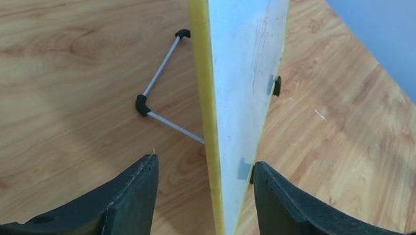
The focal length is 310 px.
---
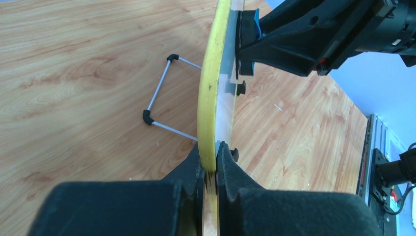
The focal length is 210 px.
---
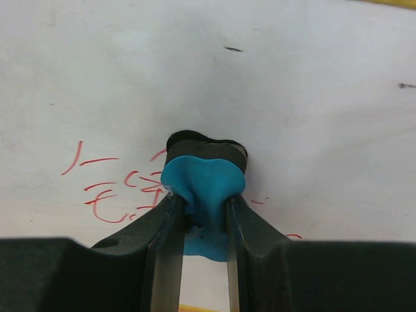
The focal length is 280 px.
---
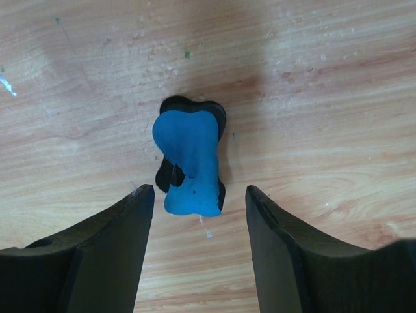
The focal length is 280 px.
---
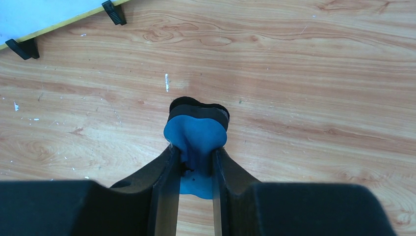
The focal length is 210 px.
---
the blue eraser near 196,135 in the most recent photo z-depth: 4.6 in
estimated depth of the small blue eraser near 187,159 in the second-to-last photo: 6.0 in
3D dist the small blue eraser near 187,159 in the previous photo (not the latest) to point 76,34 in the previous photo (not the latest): 3.4 in
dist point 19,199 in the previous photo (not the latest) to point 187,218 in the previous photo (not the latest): 4.9 in
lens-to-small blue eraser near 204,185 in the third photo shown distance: 4.6 in
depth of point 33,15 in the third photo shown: 4.4 in
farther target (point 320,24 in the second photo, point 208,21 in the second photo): point 208,21 in the second photo
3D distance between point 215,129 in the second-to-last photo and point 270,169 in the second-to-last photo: 2.2 in
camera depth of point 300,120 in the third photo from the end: 4.7 in
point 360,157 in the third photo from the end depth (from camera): 5.0 in
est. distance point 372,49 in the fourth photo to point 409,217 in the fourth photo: 5.1 in
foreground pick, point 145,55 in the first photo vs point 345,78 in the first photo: point 145,55 in the first photo
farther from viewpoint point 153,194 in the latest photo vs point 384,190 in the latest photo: point 384,190 in the latest photo
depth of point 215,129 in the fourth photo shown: 5.7 in
